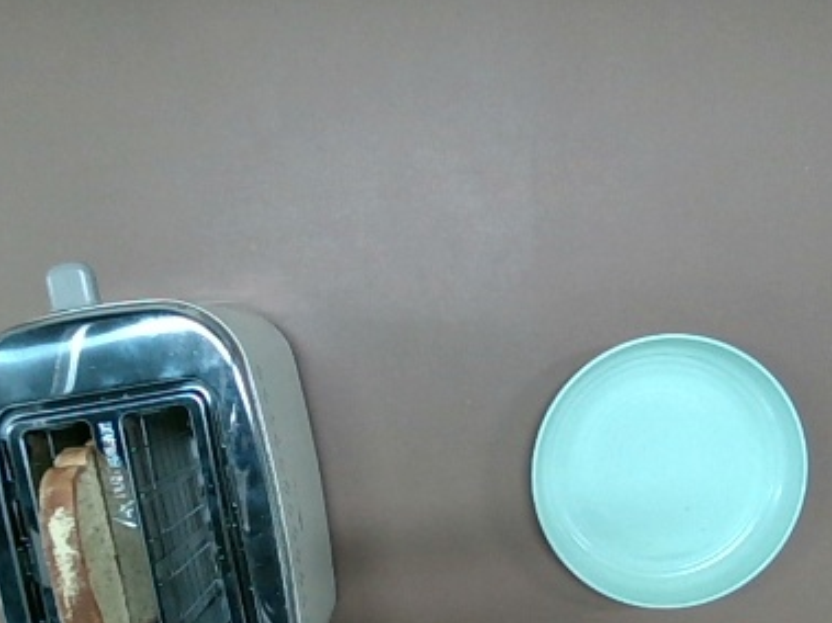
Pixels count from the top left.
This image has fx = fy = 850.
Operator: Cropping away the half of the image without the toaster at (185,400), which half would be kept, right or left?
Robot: left
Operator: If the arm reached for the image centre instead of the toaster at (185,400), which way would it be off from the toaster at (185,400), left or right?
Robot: right
